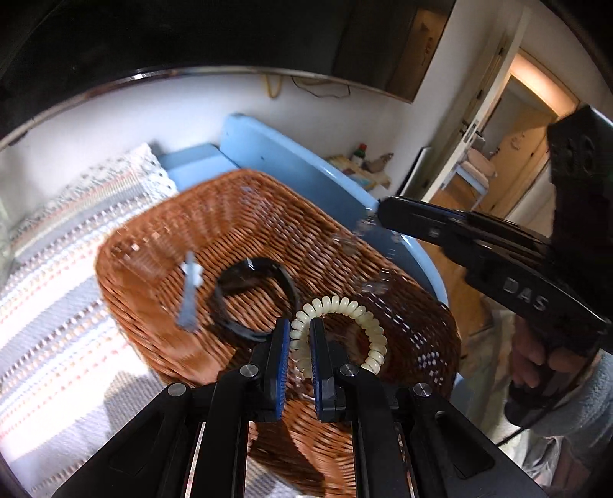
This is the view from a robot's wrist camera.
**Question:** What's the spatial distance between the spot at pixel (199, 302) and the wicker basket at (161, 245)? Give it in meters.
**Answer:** 0.061 metres

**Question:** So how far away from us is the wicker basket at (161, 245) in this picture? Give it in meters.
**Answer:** 0.183 metres

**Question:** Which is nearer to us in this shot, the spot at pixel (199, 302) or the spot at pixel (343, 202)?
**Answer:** The spot at pixel (199, 302)

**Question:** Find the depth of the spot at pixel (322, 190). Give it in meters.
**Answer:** 0.262 metres

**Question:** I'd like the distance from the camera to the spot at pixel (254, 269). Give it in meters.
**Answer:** 0.174 metres

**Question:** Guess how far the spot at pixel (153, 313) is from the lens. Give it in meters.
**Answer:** 0.144 metres

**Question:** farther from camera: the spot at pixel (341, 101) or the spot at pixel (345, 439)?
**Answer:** The spot at pixel (341, 101)

